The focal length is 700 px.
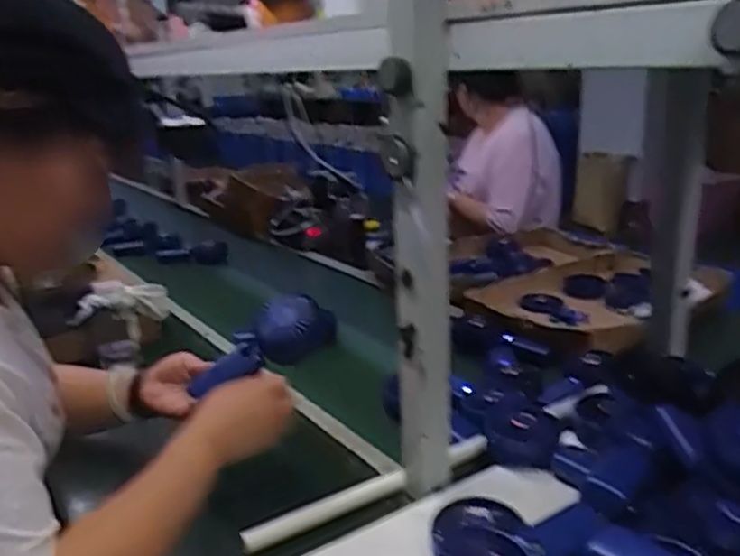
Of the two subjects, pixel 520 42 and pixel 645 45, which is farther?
pixel 520 42

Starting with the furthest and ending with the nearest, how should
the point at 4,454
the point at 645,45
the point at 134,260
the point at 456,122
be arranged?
the point at 456,122
the point at 134,260
the point at 4,454
the point at 645,45

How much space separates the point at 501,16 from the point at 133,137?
1.196 feet

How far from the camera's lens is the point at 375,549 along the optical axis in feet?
2.15

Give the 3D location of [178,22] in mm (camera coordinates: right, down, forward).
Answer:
(-568, -758, 2073)

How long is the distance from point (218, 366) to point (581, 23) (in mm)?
565

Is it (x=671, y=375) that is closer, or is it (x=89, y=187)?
(x=89, y=187)

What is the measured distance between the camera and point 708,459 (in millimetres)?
640

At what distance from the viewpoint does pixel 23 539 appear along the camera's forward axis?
540 mm

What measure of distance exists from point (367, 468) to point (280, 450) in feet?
0.37

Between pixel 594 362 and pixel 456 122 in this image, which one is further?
pixel 456 122

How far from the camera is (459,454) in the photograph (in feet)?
2.81

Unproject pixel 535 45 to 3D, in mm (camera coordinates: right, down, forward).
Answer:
(133, -187, 562)

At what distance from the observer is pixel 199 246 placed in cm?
213.0

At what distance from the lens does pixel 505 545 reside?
55.2cm

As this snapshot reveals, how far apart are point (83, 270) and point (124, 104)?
1261 mm

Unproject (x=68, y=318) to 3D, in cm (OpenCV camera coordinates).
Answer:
(-52.5, 7.0, 121.6)

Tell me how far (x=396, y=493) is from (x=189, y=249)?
1.48m

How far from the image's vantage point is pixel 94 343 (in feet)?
4.02

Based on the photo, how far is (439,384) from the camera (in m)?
0.77

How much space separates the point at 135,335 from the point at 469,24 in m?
0.84

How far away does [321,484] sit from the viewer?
836 millimetres

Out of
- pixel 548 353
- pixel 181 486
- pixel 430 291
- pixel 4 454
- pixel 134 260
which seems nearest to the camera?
pixel 4 454
